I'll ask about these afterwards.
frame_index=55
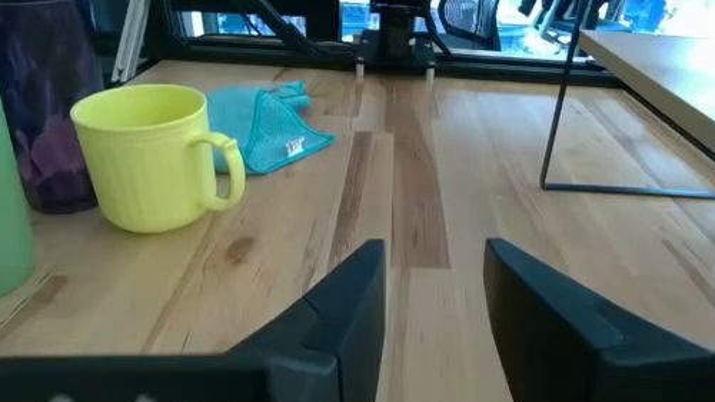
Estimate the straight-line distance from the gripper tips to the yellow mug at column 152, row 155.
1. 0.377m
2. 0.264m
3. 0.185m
2.
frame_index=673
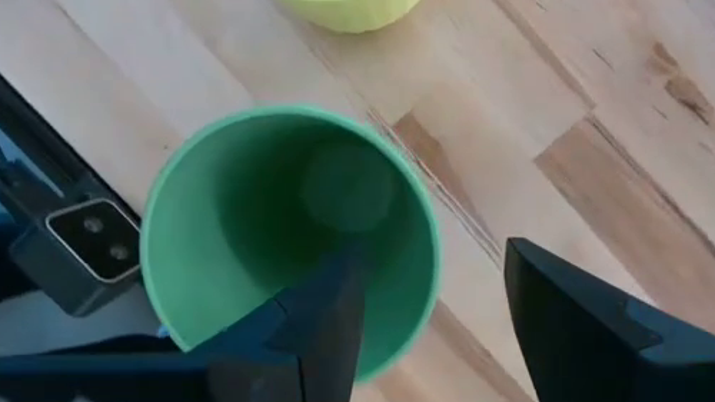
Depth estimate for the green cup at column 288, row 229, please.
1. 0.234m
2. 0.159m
1.
